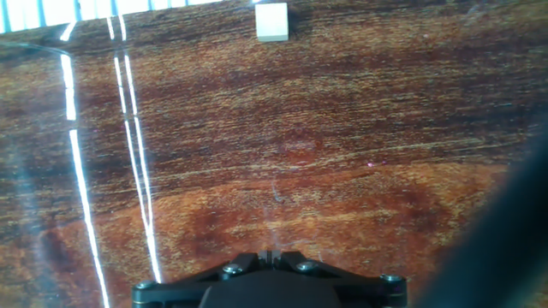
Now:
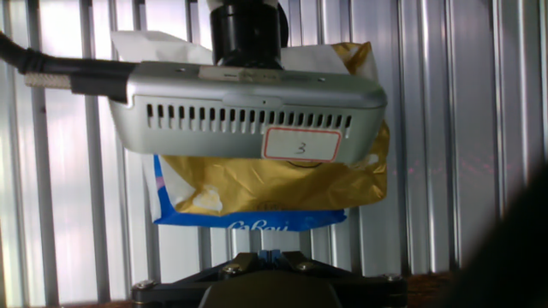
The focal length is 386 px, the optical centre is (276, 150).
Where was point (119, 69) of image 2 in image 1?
out of view
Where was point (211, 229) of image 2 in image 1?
out of view
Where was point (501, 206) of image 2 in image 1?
out of view
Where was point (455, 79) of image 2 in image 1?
out of view
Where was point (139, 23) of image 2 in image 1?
out of view
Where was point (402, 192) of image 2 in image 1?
out of view
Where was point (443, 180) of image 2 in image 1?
out of view
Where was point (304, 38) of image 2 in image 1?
out of view
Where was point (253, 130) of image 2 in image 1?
out of view
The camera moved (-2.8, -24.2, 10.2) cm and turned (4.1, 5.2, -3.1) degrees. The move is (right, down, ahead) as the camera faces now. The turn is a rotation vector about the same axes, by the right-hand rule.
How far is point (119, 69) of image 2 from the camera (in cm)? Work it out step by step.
In image 1: out of view, so can't triangulate
Depth by eye ≈ 11.4 cm
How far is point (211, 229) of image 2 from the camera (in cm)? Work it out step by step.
In image 1: out of view, so can't triangulate
Depth by eye ≈ 30.5 cm
